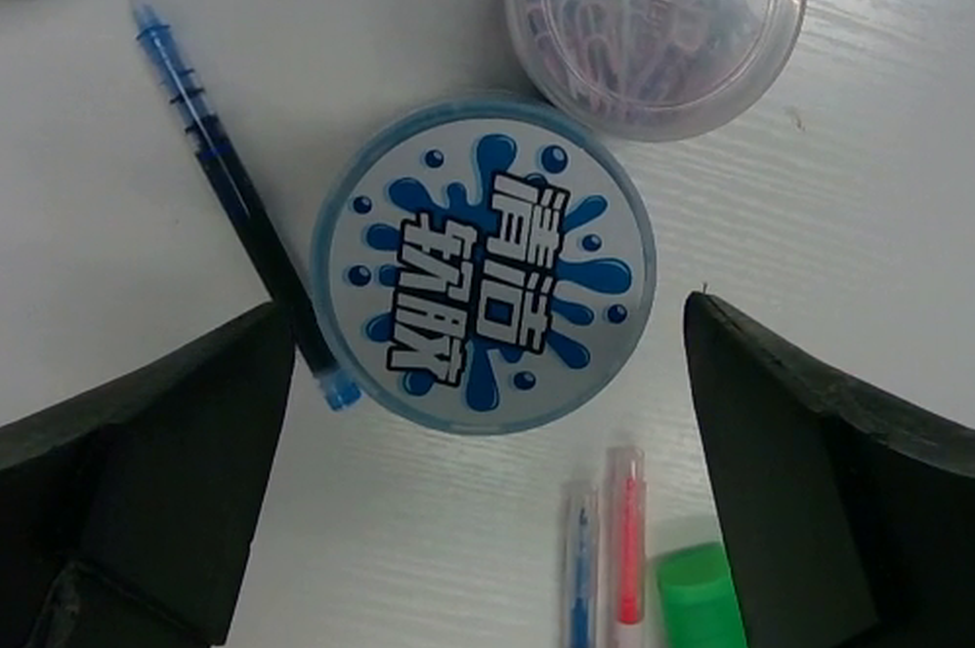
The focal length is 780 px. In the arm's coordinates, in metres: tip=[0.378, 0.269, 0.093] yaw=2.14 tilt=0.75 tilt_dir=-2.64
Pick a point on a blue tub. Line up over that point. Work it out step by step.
Blue tub: at (483, 264)
Spot straight below the gripper: (488, 315)
Offset right in the image ≈ 0.000 m
Offset up in the image ≈ 0.011 m
Image right, in the arm's axes = (cos(yaw), sin(yaw)) = (cos(2.14), sin(2.14)) = (-0.539, 0.842)
Image up, in the arm's axes = (-sin(yaw), cos(yaw)) = (-0.842, -0.539)
Move = offset right × image right + offset up × image up = 0.000 × (-0.539, 0.842) + 0.011 × (-0.842, -0.539) = (-0.009, -0.006) m
Goal = tip + move = (0.378, 0.269) + (-0.009, -0.006) = (0.369, 0.263) m
Length of the move = √((-0.009)² + (-0.006)²) = 0.011 m
Lined up before the move (within 0.02 m)? 0.011 < 0.02, so yes
